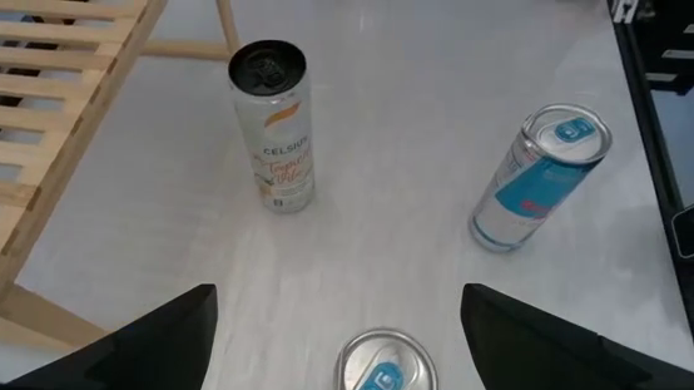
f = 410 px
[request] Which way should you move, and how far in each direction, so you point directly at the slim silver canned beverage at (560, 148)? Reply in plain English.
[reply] To line the gripper up with the slim silver canned beverage at (560, 148), it should move 15.8 cm to the right and 1.6 cm up.
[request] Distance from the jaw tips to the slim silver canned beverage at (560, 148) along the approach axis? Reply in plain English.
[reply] For the fingertips to be even with the slim silver canned beverage at (560, 148), the arm must advance 16.4 cm.
